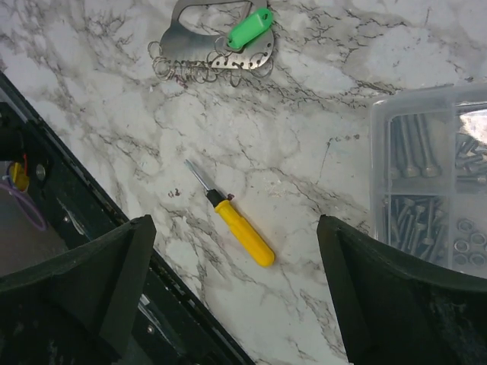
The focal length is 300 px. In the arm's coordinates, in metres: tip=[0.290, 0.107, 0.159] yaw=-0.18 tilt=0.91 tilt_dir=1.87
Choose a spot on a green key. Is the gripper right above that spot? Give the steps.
Green key: pixel (257, 23)
Going straight down, the gripper lands at: (321, 191)
Gap right in the image ≈ -0.057 m
Gap up in the image ≈ 0.157 m
Image right, in the arm's axes = (cos(yaw), sin(yaw)) = (cos(-0.18), sin(-0.18)) = (0.984, -0.179)
Image up, in the arm's axes = (-sin(yaw), cos(yaw)) = (0.179, 0.984)
Move = gap right · image right + gap up · image up = -0.057 · (0.984, -0.179) + 0.157 · (0.179, 0.984) = (-0.028, 0.165) m
Target = tip + move = (0.290, 0.107) + (-0.028, 0.165) = (0.262, 0.272) m
Distance to move = √((-0.028)² + 0.165²) = 0.167 m
Lined up (within 0.02 m)? 0.167 ≥ 0.02, so no
